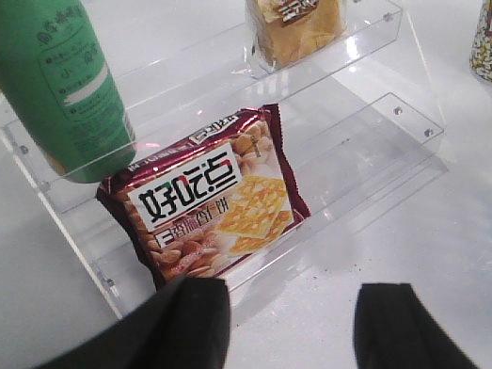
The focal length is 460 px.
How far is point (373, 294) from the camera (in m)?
0.11
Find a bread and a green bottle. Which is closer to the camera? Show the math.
Bread: pixel (296, 28), depth ≈ 38.1 cm
Green bottle: pixel (61, 85), depth ≈ 27.5 cm
Depths: 27.5 < 38.1
Closer: green bottle
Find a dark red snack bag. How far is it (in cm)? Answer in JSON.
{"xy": [204, 208], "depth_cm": 33.9}
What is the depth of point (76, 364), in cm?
7.6
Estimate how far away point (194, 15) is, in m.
0.66
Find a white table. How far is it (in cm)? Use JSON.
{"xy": [306, 312], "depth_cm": 38.3}
